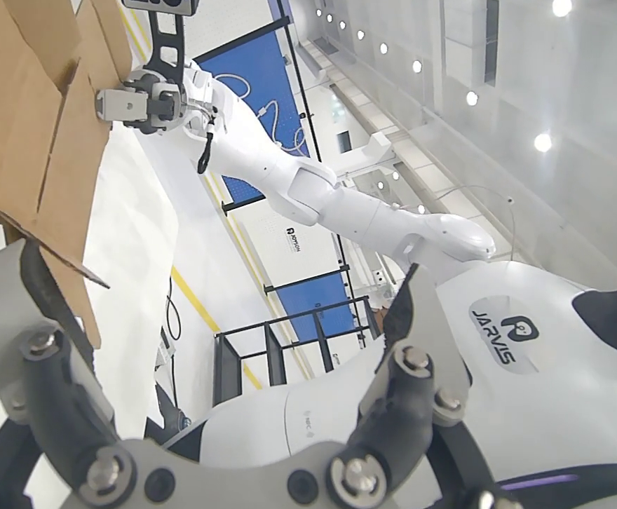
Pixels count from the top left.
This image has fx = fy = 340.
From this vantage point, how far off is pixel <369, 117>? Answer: 613.6 cm.
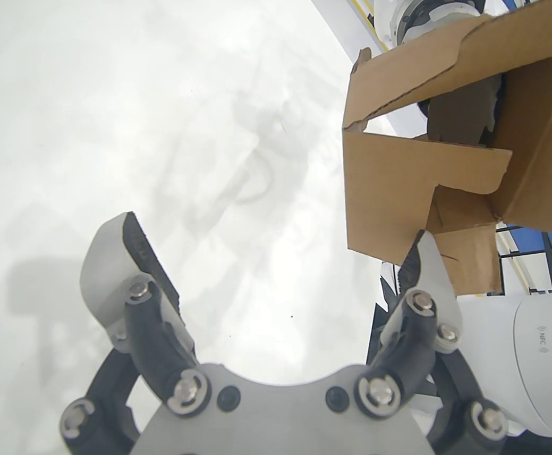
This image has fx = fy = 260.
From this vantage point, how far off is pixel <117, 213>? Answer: 20.9 cm.
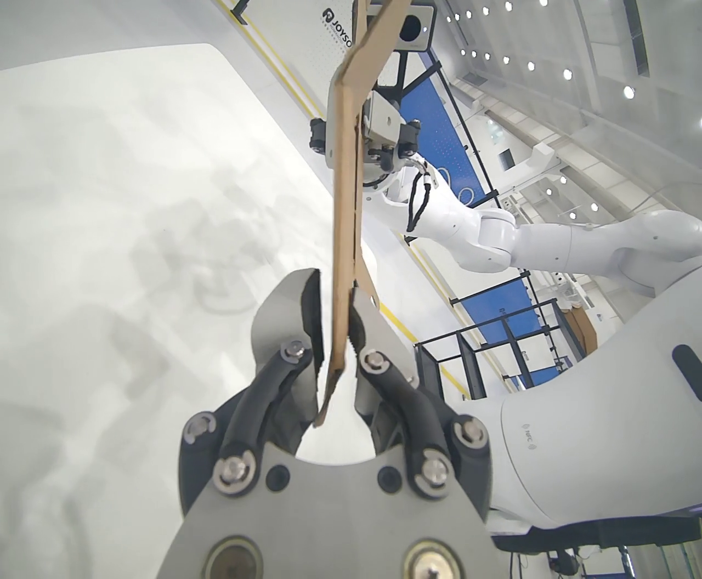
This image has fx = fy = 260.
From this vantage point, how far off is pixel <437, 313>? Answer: 322.5 cm.
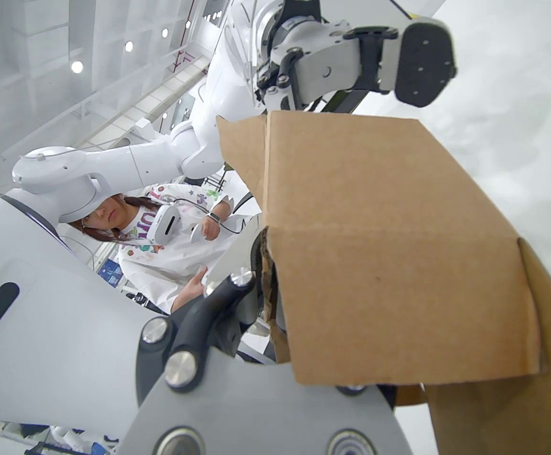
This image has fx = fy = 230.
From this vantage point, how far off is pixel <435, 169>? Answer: 8.5 cm.
